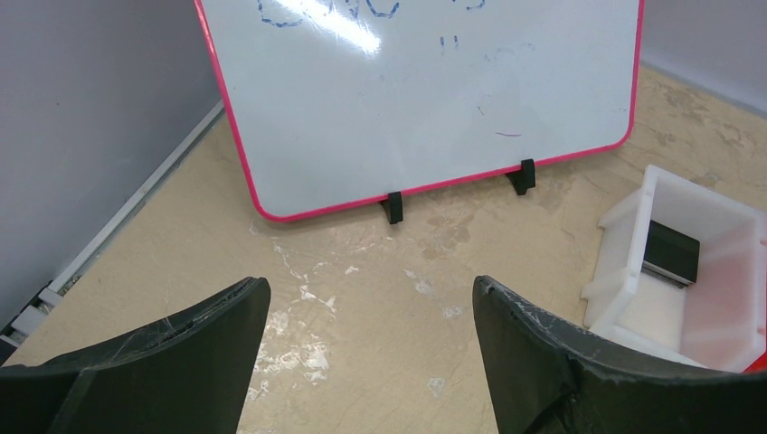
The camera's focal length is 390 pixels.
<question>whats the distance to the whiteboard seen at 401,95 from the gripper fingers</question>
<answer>25.8 cm.</answer>
